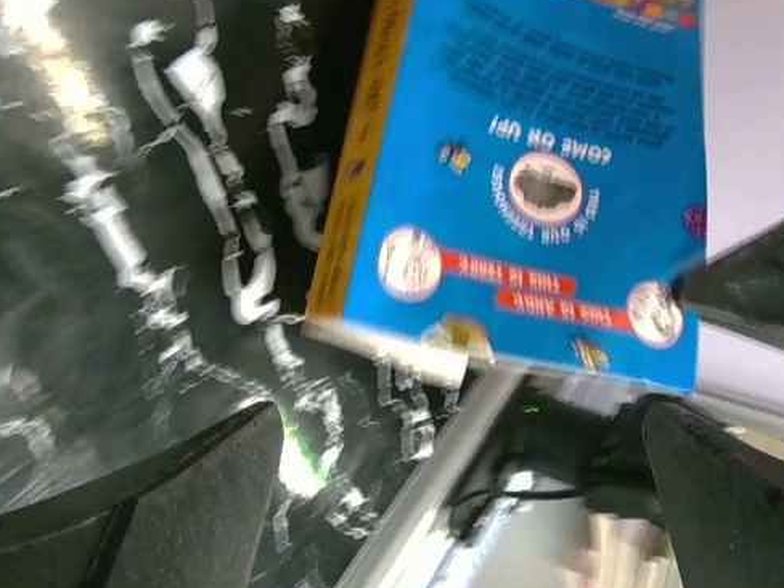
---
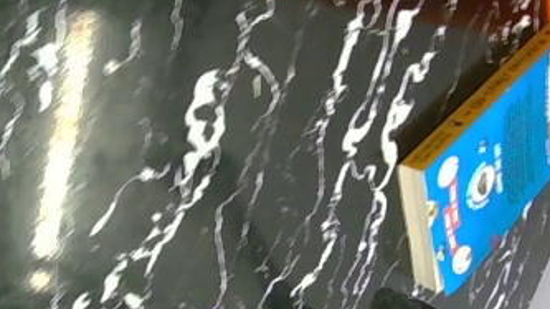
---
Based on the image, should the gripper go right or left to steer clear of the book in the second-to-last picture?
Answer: Left
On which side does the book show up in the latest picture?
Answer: Right
